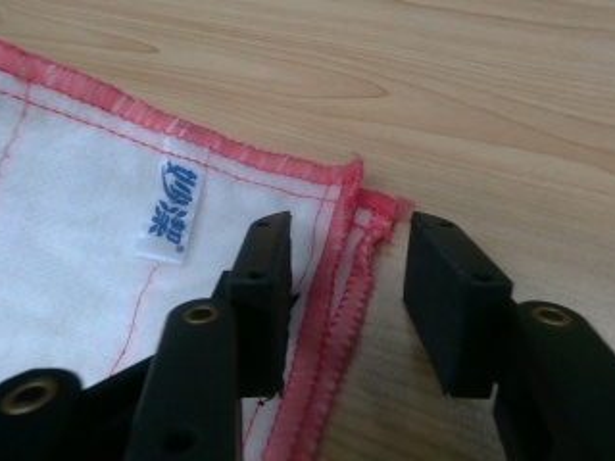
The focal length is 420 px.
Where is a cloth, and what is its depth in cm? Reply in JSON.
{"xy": [98, 191], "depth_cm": 11.8}
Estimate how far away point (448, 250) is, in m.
0.078
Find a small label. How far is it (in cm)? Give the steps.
Position in the image: (164, 241)
Edges: (157, 259), (187, 167)
Span in pixels = √((187 - 157)² + (259 - 167)²) = 97 px
True span ≈ 2.5 cm
Distance from the camera = focal length · true span / span in pixels = 420 · 2.5 / 97 = 10.8 cm
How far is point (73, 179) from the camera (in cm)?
11.7
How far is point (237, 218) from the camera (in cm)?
10.5
